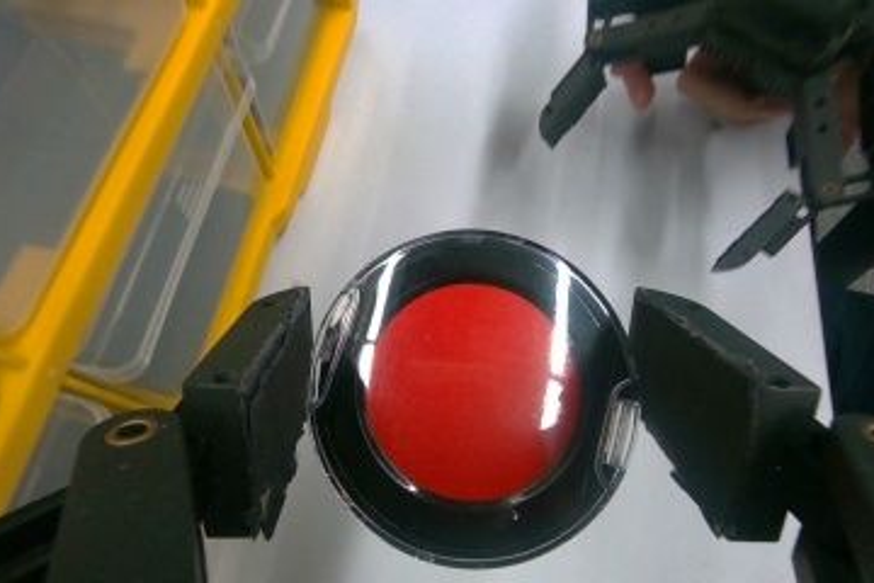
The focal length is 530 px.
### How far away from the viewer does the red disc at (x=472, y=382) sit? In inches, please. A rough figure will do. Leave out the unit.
3

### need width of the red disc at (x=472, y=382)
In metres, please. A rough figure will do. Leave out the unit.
0.03

